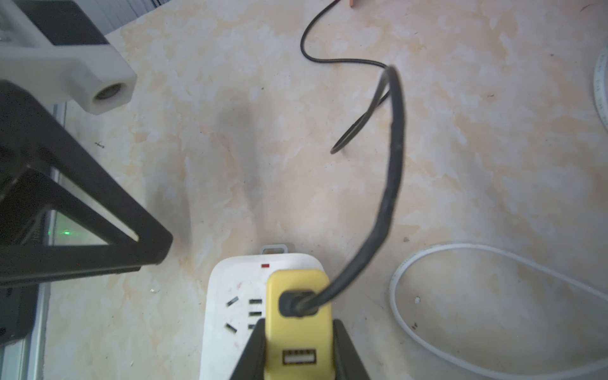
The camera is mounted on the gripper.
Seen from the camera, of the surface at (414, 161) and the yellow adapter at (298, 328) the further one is the surface at (414, 161).
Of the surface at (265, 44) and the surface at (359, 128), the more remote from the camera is the surface at (265, 44).
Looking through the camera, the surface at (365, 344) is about 13.3 cm away.
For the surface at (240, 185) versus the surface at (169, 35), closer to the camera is the surface at (240, 185).
